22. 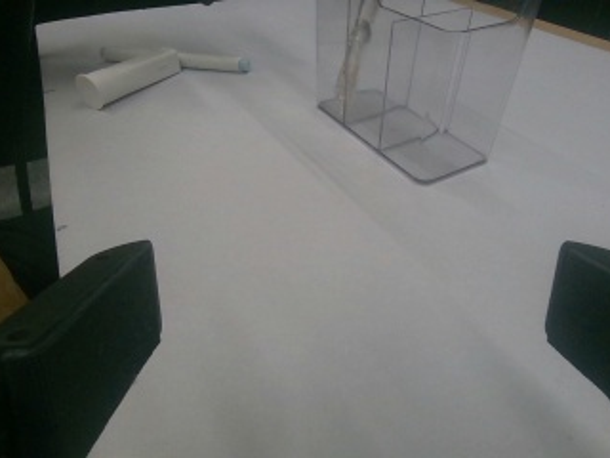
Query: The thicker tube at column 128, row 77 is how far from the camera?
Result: about 33.2 cm
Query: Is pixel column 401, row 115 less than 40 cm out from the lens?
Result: yes
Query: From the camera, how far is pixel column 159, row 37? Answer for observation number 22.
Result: about 44.7 cm
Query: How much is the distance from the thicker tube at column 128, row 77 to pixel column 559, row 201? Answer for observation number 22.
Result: about 32.1 cm
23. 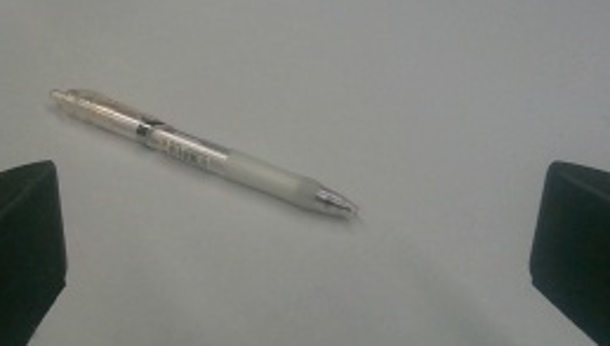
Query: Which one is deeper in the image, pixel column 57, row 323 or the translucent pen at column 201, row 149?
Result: the translucent pen at column 201, row 149
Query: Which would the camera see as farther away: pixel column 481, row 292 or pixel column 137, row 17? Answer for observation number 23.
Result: pixel column 137, row 17
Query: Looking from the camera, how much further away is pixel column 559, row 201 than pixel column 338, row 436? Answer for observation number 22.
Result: about 9.5 cm
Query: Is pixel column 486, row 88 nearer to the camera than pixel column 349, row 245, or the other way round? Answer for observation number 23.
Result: pixel column 349, row 245
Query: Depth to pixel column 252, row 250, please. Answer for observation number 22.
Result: about 20.7 cm
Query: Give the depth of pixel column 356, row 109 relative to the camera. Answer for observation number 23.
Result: about 25.2 cm
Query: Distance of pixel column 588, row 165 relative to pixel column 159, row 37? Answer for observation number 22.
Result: about 42.0 cm
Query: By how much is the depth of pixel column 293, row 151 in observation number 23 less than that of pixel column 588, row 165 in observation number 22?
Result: 3.9 cm
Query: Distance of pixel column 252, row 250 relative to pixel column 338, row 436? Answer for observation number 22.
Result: about 9.7 cm
